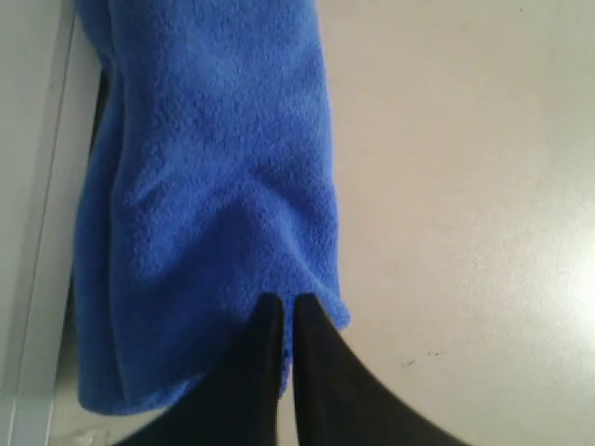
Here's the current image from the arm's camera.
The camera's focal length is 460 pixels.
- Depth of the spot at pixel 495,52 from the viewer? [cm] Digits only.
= 22.4
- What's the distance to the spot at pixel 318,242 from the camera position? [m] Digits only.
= 0.150
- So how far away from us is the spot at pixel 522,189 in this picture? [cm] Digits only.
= 23.0
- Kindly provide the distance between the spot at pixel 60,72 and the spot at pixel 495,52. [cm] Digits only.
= 19.0
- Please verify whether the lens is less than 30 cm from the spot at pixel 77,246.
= yes
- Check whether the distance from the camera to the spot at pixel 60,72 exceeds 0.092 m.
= yes
